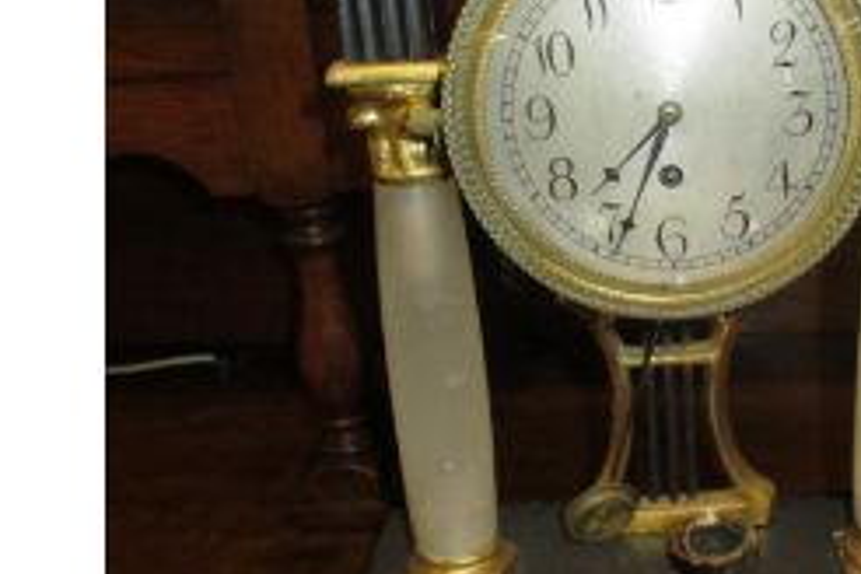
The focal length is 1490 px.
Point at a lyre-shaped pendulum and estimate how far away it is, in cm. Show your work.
Pixel: (673, 446)
Endpoints: (659, 323), (691, 565)
Size in pixels = sqrt((691 - 659)^2 + (565 - 323)^2) = 244 px
True size: about 10.1 cm
Distance = focal length * true size / size in pixels = 1490 * 10.1 / 244 = 61.7 cm
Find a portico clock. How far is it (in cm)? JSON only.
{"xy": [677, 222], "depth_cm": 55.0}
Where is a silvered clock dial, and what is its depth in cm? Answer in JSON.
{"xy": [666, 99], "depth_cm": 53.6}
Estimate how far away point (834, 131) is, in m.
0.54
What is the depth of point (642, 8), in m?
0.53
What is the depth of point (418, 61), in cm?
54.1
